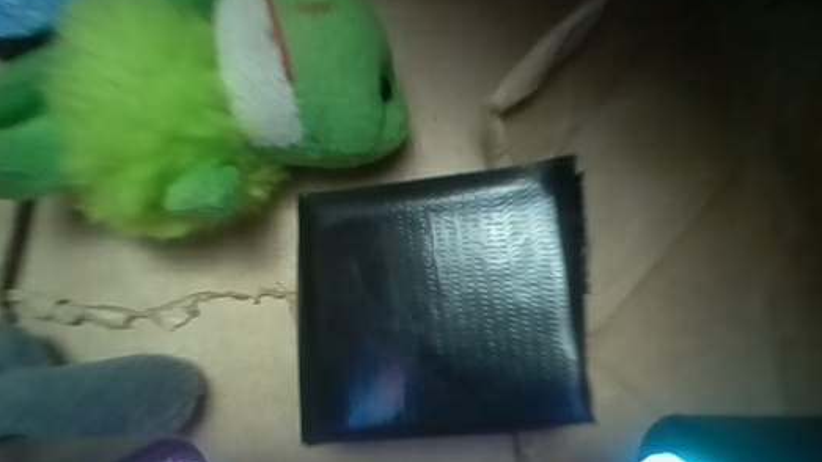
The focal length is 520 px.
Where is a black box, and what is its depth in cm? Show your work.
Position in the image: (440, 297)
Edge pixels: (298, 309), (583, 292)
Apparent span = sqrt((583 - 298)^2 + (309 - 292)^2) = 286 px
Physical span ≈ 4.5 cm
Distance = focal length * physical span / apparent span = 520 * 4.5 / 286 = 8.2 cm
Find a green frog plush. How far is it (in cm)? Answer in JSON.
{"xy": [189, 91], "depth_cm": 8.1}
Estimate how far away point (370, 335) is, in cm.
8.1
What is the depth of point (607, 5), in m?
0.106
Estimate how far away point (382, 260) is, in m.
0.082
